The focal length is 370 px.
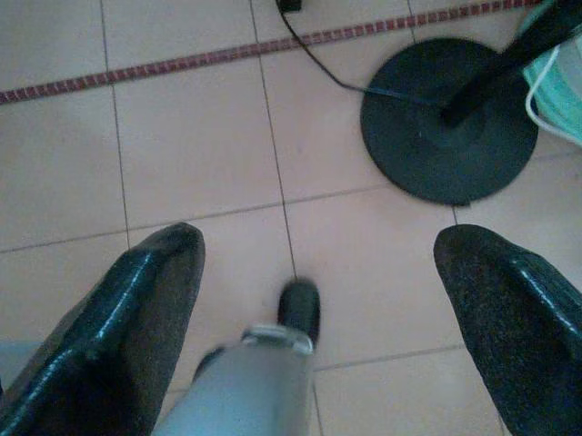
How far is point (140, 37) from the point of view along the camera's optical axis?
2.398ft

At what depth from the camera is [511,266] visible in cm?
7.1

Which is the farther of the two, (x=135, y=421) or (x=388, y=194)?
(x=388, y=194)

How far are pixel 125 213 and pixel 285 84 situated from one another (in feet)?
1.233

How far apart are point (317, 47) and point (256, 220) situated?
0.337 metres

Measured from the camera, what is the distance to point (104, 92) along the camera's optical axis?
731 millimetres

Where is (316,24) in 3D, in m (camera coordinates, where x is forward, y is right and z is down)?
(0.713, 0.047, -0.353)

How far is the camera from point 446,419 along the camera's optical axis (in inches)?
24.55

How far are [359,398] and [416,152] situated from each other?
43.0 cm

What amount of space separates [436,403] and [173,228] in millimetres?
671

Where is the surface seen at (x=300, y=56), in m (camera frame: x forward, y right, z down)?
(0.705, 0.017, -0.289)

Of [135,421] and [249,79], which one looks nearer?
[135,421]

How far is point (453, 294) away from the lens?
94 millimetres

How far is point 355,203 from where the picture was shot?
67.2 cm

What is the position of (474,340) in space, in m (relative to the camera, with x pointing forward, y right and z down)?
(0.085, 0.040, 0.028)

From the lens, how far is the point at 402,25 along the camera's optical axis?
0.695m

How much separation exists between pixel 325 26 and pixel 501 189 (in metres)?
0.427

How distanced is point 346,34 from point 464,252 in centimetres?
70.6

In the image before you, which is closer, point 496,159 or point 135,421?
point 135,421

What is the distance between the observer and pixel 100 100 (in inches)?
28.77

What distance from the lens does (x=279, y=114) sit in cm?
69.7
